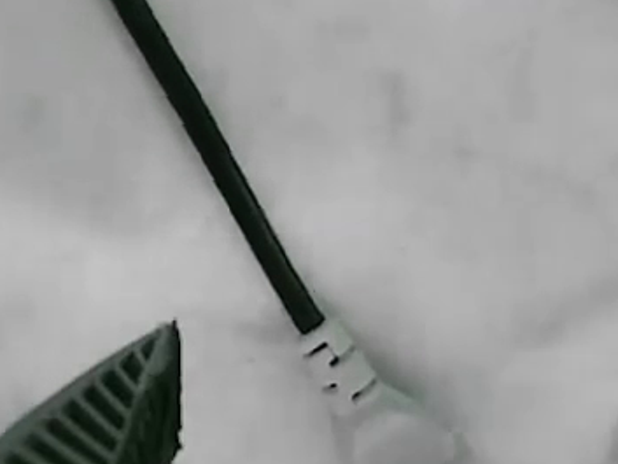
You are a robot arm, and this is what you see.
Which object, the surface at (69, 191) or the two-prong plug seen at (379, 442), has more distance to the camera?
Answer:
The two-prong plug seen at (379, 442)
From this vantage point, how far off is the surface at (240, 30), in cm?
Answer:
~12.6 centimeters
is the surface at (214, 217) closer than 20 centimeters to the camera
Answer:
Yes
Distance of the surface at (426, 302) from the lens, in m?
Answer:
~0.147 meters
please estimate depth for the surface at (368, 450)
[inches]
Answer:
~6.0 inches
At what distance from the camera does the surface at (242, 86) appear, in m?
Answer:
~0.130 meters
